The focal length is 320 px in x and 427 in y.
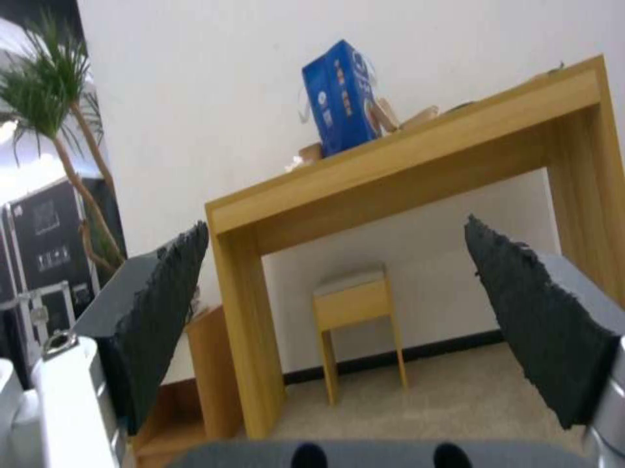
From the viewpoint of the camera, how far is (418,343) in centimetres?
152.6

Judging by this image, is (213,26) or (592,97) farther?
(213,26)

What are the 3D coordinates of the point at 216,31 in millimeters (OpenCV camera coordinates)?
(-525, -830, 1725)

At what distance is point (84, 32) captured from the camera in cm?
194.3

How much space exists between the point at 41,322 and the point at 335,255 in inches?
70.76

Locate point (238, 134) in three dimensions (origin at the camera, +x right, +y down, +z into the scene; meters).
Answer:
(-0.401, -0.405, 1.718)

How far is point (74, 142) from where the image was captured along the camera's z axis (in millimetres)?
2522

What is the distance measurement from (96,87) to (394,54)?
1.78 m

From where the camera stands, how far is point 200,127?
1774mm

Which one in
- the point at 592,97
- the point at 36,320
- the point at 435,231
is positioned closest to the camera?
the point at 592,97

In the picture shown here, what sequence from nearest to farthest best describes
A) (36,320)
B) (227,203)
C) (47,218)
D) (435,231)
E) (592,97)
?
(592,97)
(227,203)
(435,231)
(36,320)
(47,218)

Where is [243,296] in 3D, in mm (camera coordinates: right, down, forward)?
(-300, 204, 1369)

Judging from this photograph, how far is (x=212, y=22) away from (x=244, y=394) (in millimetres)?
1457

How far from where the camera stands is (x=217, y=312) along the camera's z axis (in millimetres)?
1485

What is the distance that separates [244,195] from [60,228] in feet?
6.82

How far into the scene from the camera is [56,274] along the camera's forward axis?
8.088 feet

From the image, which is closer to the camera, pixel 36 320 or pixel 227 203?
pixel 227 203

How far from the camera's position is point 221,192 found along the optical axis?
5.759 feet

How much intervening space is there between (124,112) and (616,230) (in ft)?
7.59

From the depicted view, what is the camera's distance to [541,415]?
3.236ft

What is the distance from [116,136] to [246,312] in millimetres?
1273

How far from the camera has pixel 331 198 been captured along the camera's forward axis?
1.53m

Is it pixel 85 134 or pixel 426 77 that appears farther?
pixel 85 134
